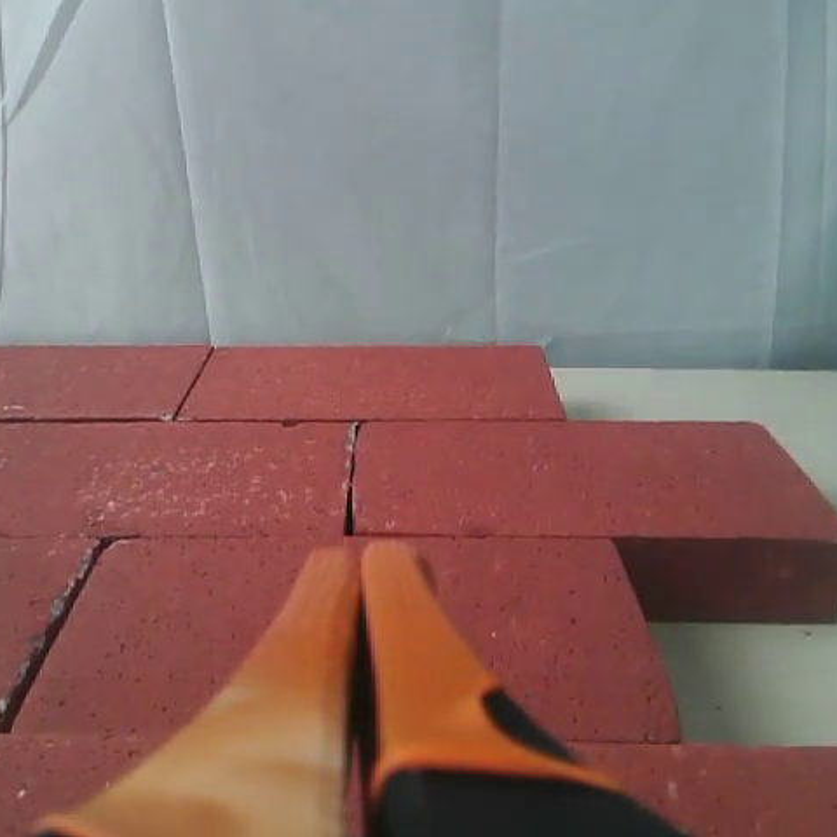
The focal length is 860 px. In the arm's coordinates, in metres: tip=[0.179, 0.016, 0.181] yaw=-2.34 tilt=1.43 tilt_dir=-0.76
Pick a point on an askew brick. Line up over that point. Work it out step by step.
Askew brick: pixel (726, 532)
Spot straight below the gripper: below the image
Offset right in the image ≈ 0.163 m
Offset up in the image ≈ 0.229 m
Image right, in the arm's axes = (cos(yaw), sin(yaw)) = (cos(-2.34), sin(-2.34)) = (-0.696, -0.718)
Image up, in the arm's axes = (-sin(yaw), cos(yaw)) = (0.718, -0.696)
Move = offset right · image right + offset up · image up = 0.163 · (-0.696, -0.718) + 0.229 · (0.718, -0.696) = (0.051, -0.276) m
New position = tip + move = (0.179, 0.016) + (0.051, -0.276) = (0.230, -0.260) m
Length of the move = √(0.051² + (-0.276)²) = 0.281 m
Already lined up (within 0.02 m)? 0.281 ≥ 0.02, so no
